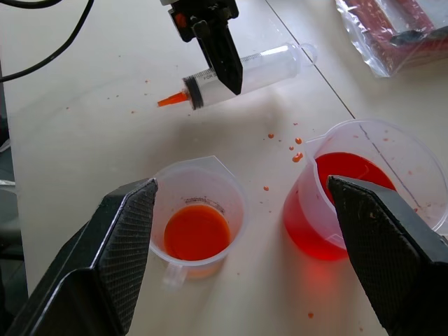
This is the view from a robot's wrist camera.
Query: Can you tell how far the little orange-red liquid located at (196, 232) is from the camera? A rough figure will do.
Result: 25 centimeters
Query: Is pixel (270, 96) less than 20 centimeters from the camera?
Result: no
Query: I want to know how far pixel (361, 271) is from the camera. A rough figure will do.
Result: 8 centimeters
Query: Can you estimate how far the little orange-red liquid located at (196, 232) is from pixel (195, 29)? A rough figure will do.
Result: 18 centimeters
